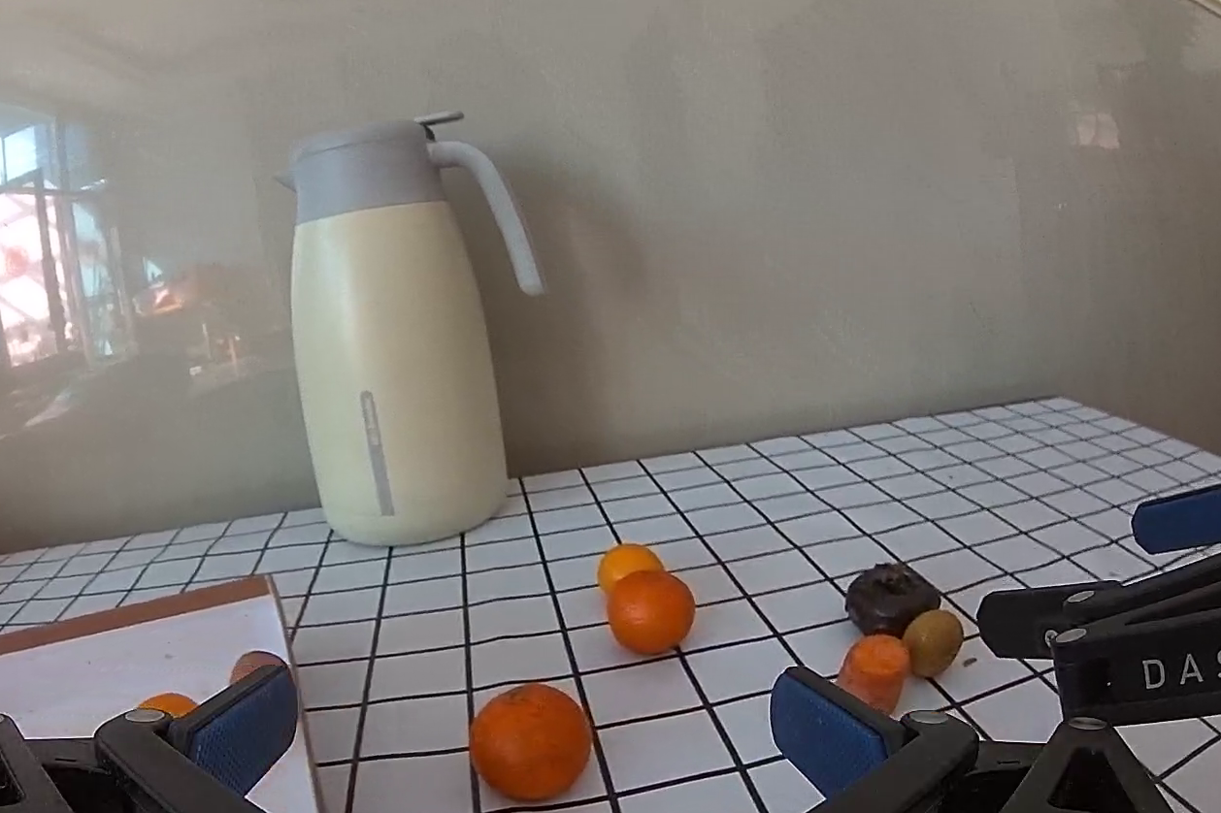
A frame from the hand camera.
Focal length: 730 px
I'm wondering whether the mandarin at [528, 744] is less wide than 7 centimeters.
Yes.
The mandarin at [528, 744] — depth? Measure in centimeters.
23.2 centimeters.
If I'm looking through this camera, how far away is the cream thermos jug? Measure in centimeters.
43.4 centimeters.
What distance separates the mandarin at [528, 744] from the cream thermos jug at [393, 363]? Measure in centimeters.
27.4 centimeters.
